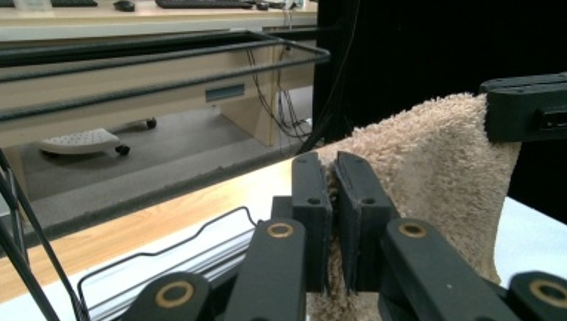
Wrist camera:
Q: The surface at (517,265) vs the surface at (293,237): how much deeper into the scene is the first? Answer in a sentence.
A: The camera's distance to the surface at (517,265) is greater than its distance to the surface at (293,237) by 0.34 m.
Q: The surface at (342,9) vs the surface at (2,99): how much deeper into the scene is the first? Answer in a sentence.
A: The camera's distance to the surface at (342,9) is greater than its distance to the surface at (2,99) by 0.26 m.
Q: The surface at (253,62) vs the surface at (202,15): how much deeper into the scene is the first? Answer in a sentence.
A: The camera's distance to the surface at (253,62) is greater than its distance to the surface at (202,15) by 0.22 m.
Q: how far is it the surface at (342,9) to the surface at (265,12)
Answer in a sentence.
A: Measured in 3D, the distance from the surface at (342,9) to the surface at (265,12) is 0.36 m.
